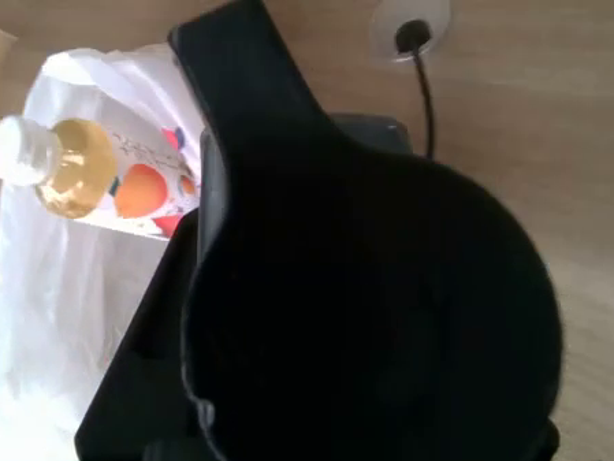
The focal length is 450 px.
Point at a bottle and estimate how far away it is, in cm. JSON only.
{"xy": [101, 178], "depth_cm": 28.1}
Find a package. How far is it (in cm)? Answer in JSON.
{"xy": [74, 268], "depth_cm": 42.3}
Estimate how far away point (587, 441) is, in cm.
23.0
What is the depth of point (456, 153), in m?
0.293
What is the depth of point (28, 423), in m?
0.376
